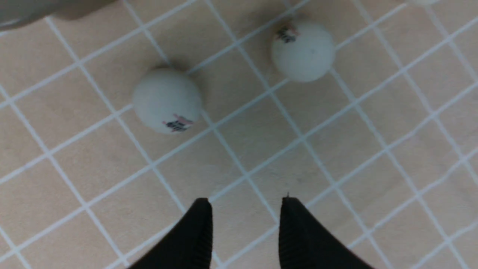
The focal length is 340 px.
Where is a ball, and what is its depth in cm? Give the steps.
Position in the image: (166, 96)
Edge pixels: (143, 77), (191, 126)
Span in the image = √((191 − 143)² + (126 − 77)²) = 69 px
Real span ≈ 3.8 cm
Distance = focal length × real span ÷ span in the image = 340 × 3.8 ÷ 69 = 18.7 cm
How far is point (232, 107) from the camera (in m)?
0.227
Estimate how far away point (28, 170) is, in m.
0.205
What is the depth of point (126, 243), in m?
0.211
